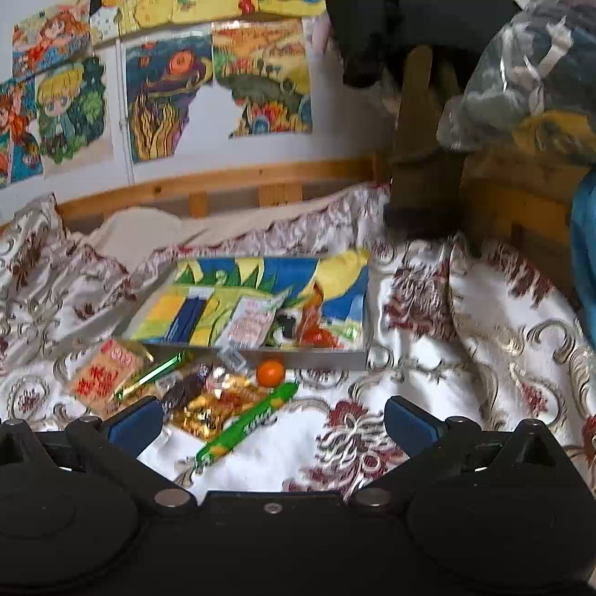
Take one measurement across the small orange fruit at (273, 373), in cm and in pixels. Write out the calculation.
Physical size ≈ 3.4 cm
Opposite edges: (256, 373), (285, 373)
Apparent size = 285 - 256 = 29 px
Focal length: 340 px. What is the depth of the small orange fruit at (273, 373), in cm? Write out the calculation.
Distance = focal length · physical size / apparent size = 340 · 3.4 / 29 = 39.9 cm
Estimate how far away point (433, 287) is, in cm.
45.8
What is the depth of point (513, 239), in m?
0.44
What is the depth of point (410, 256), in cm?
56.6
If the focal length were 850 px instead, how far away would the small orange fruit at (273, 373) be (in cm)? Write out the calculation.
Distance = focal length · physical size / apparent size = 850 · 3.4 / 29 = 99.7 cm
